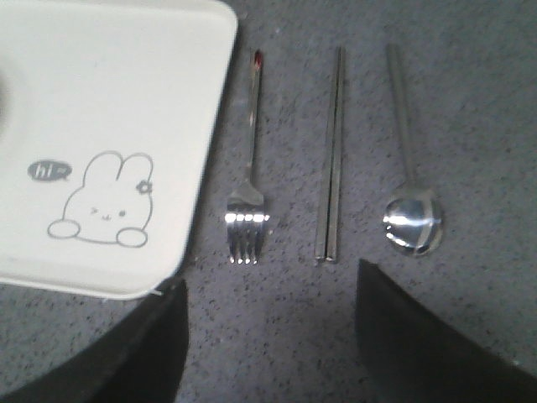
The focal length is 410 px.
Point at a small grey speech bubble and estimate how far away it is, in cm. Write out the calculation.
Location: (45, 170)
Edges: (28, 170), (71, 170)
Apparent size = 71 - 28 = 43 px
True size ≈ 3.1 cm
Depth = focal length * true size / apparent size = 410 * 3.1 / 43 = 29.6 cm
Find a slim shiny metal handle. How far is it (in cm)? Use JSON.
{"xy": [392, 49], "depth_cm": 33.7}
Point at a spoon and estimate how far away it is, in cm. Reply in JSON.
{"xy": [413, 222], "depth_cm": 26.7}
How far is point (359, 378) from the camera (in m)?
0.23
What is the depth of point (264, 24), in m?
0.36
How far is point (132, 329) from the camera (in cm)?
8.5
